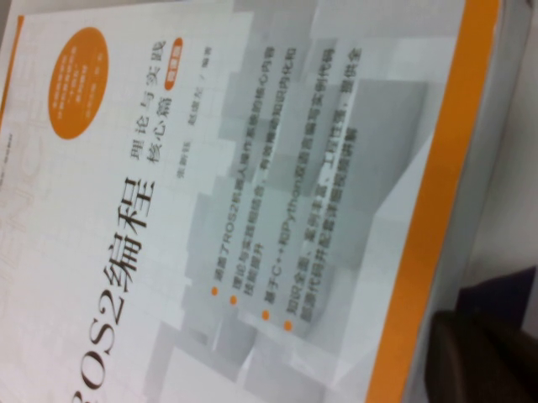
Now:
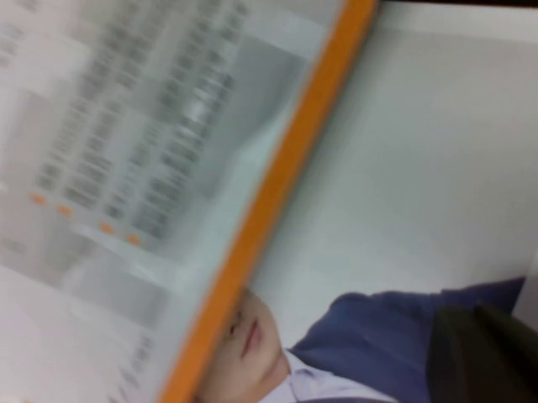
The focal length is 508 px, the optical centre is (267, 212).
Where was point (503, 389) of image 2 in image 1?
on the gripper
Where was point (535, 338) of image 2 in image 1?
on the gripper
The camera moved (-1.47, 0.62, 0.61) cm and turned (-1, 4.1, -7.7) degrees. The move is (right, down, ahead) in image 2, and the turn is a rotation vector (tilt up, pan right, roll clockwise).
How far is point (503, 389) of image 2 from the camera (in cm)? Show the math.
In image 1: it moves with the camera, so can't triangulate
Estimated depth ≈ 8.3 cm
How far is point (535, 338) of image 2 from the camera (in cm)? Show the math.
In image 1: it moves with the camera, so can't triangulate
Estimated depth ≈ 10.1 cm
